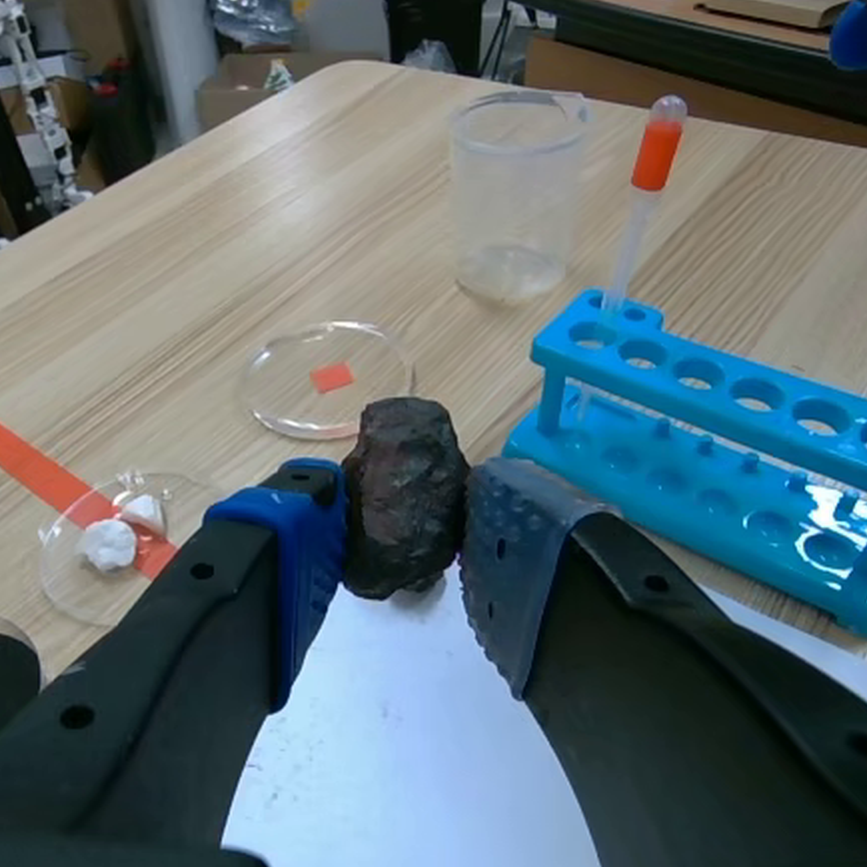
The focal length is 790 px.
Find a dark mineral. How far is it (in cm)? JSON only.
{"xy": [404, 464], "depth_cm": 14.2}
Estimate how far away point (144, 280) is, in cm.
52.2
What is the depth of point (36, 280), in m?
0.537
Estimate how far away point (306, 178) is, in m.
0.597
